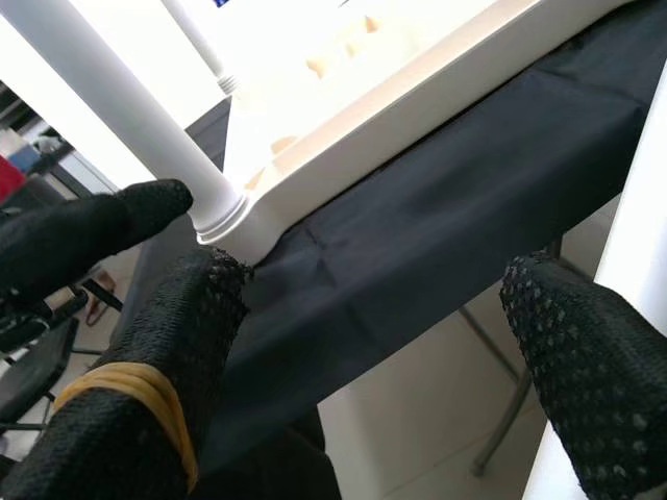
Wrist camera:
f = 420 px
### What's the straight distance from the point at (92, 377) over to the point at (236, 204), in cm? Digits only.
25.3

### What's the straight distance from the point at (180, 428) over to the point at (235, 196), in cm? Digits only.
25.8

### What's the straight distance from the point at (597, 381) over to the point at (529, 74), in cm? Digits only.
28.6

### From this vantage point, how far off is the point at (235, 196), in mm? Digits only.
307

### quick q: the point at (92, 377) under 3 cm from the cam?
no

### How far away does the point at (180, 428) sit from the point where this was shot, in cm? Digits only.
6.2

